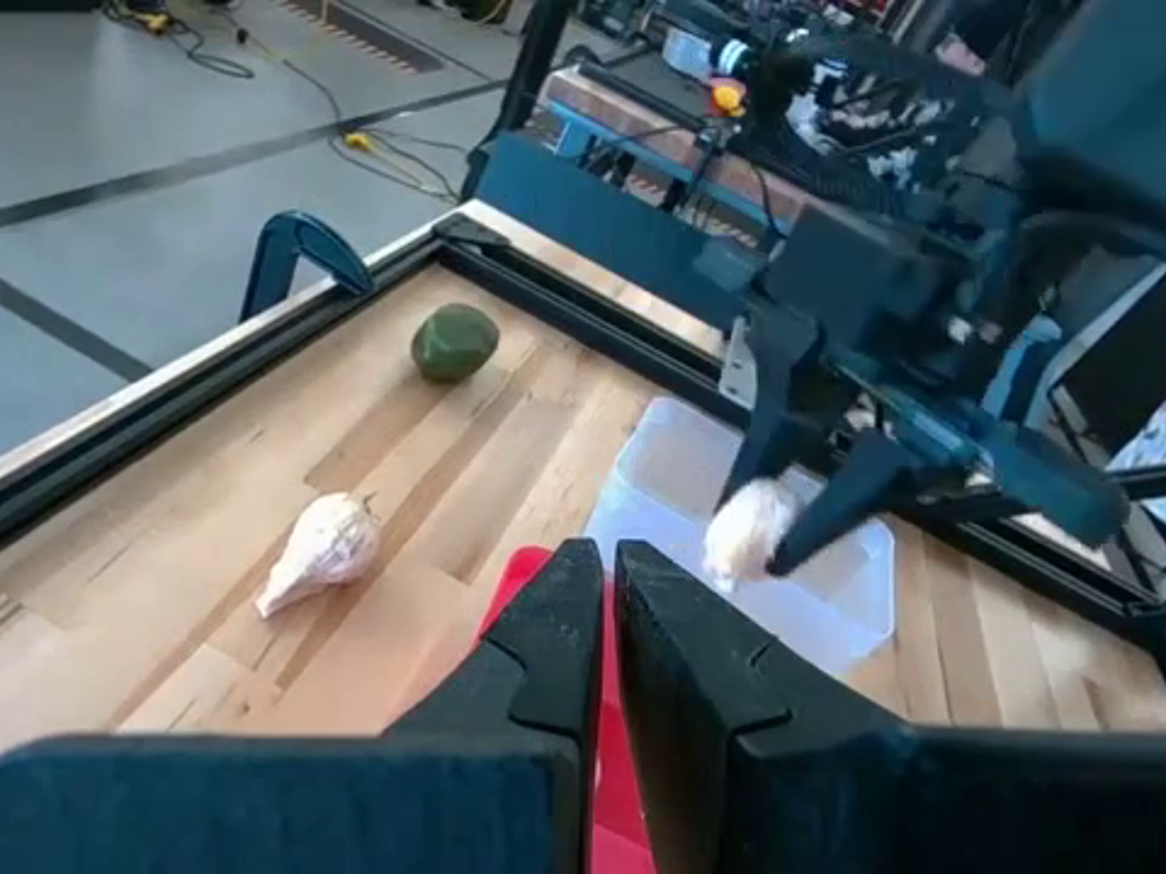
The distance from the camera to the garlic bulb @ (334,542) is 38 cm.
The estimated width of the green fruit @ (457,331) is 6 cm.
